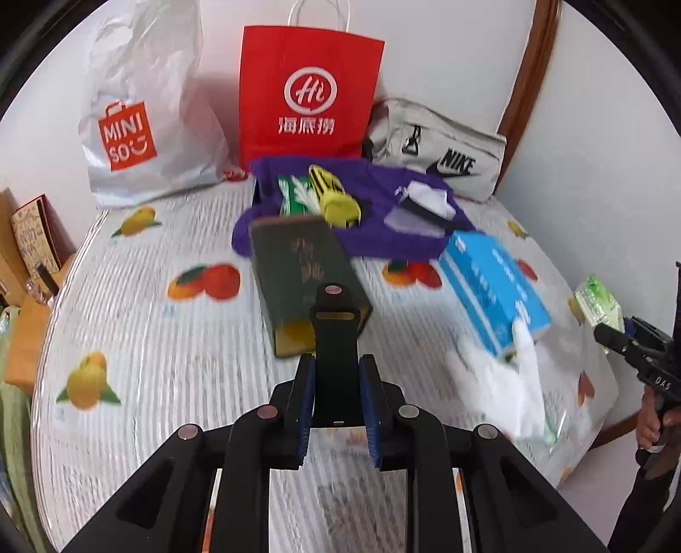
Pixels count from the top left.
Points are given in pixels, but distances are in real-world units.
Input: The spot at <442, 89> from the spot at <225, 322>, distance? Answer in a sentence.
Output: The actual distance between the spot at <442, 89> and the spot at <225, 322> is close to 686 millimeters.
Input: Which one is closer to the lens, the spot at <265, 302> or the spot at <225, 322>, in this image? Answer in a sentence.
Output: Of the spot at <265, 302> and the spot at <225, 322>, the one in front from the camera's view is the spot at <265, 302>.
Input: What's the depth of the spot at <393, 210> in this frame? Answer in a sentence.
Output: The estimated depth of the spot at <393, 210> from the camera is 387 millimeters.
Input: Would you say the spot at <548, 186> sits under 200 millimeters away from the camera? Return a boolean.
Output: False
